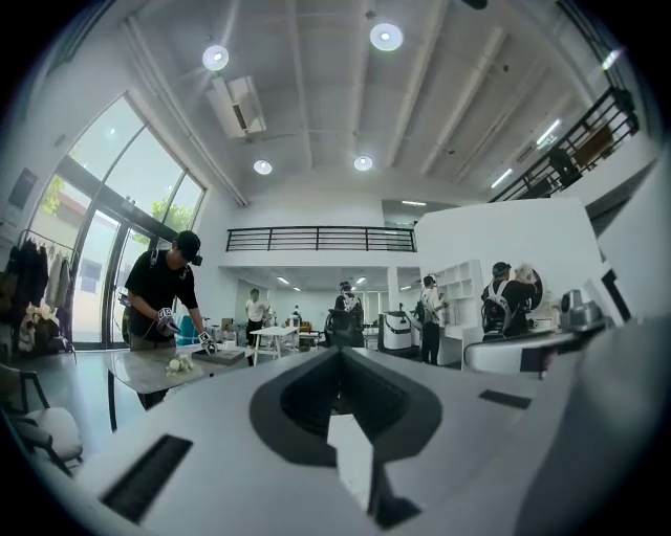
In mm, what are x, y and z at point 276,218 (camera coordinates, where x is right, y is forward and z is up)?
(-1940, 4867, 1685)

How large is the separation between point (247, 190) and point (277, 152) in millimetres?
1850

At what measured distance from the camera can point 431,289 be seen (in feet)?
8.641

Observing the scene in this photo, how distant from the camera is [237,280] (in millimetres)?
5238

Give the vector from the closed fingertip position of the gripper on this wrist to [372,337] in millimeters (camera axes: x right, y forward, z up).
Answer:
(986, 3884, -1777)

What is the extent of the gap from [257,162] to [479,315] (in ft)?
19.708

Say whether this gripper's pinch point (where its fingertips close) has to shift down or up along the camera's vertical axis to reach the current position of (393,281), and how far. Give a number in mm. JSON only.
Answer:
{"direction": "down", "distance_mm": 264}

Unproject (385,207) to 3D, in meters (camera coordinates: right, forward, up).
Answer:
(1.830, 5.471, 2.285)

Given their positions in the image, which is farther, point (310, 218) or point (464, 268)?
point (310, 218)

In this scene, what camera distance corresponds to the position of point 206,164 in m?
3.189

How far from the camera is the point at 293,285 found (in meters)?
6.017

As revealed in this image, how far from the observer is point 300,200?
5.009 meters

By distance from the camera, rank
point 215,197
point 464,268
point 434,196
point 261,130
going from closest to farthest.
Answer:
point 464,268 < point 261,130 < point 215,197 < point 434,196

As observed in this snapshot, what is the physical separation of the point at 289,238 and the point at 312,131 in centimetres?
328.8

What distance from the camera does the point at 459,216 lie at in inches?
102.52

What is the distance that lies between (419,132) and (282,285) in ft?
23.908

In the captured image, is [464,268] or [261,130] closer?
[464,268]

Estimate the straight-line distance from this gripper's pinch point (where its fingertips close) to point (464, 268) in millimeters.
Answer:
3192

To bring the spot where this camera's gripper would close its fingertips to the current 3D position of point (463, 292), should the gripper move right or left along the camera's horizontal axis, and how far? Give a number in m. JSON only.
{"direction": "right", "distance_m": 2.271}

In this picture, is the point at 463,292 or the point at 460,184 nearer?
the point at 463,292

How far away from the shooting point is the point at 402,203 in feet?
17.074

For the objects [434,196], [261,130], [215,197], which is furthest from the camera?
[434,196]

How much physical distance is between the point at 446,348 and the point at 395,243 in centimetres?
320.3

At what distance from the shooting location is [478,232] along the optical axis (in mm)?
2173

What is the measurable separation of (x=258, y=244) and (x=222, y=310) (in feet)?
7.955

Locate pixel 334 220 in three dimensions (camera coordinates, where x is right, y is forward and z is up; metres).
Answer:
(-0.019, 4.815, 1.543)

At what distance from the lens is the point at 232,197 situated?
15.176 ft
